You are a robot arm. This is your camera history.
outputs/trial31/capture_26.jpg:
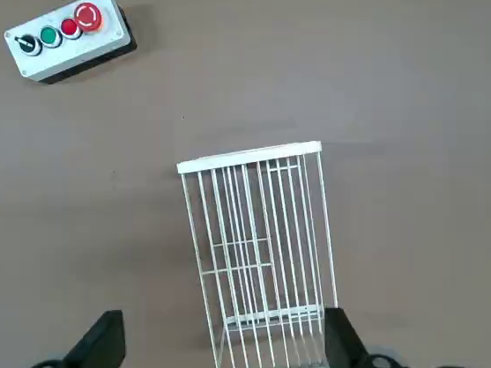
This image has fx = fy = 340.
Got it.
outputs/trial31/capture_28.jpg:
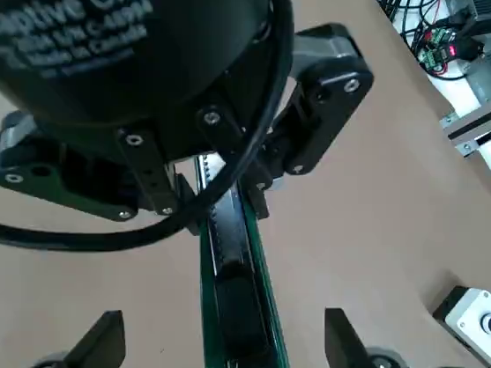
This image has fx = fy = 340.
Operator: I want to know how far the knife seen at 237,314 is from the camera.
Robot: Approx. 14.0 cm.
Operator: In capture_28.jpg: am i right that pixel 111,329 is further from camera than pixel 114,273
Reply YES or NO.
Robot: NO.
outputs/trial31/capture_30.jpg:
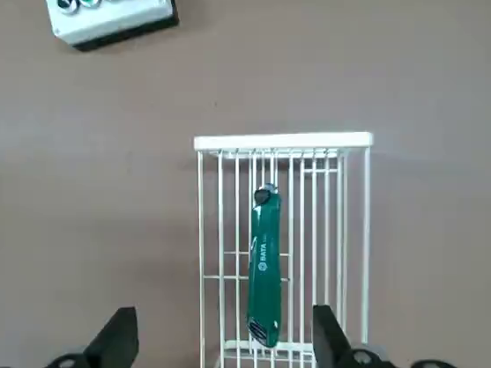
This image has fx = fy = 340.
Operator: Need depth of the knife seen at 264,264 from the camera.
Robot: Approx. 35.3 cm.
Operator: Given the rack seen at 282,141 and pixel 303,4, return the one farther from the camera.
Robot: Pixel 303,4.
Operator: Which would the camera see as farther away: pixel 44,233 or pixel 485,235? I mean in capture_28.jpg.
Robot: Pixel 485,235.
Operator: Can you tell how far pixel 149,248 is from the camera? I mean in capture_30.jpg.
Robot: Approx. 53.8 cm.
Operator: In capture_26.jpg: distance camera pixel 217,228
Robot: Approx. 60.2 cm.
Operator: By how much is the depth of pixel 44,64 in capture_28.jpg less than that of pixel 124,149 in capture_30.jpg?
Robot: 46.0 cm.
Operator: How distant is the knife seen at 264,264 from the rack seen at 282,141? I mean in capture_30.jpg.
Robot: Approx. 12.8 cm.
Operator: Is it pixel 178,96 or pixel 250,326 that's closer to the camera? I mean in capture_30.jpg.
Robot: Pixel 250,326.
